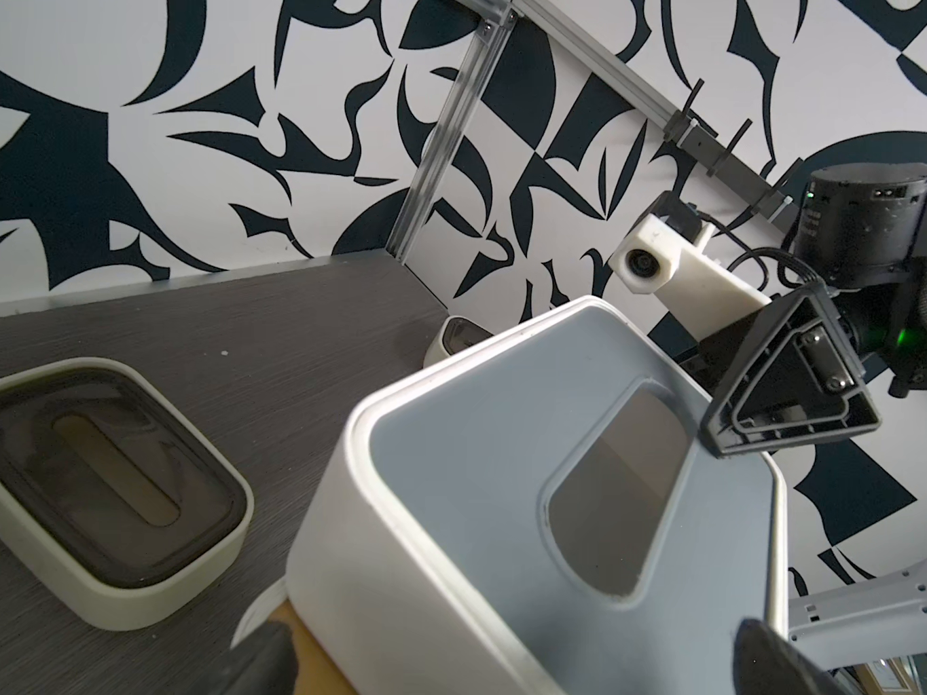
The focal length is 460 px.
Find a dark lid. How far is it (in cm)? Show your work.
Position in the image: (94, 456)
Opposite edges: (21, 384), (196, 558)
Size in the image = sqrt((196 - 21)**2 + (558 - 384)**2) = 247 px
Actual size ~ 18.3 cm
Depth = focal length * actual size / size in the image = 460 * 18.3 / 247 = 34.1 cm
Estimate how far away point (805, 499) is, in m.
0.730
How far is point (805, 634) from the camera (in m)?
0.456
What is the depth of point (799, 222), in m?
0.279
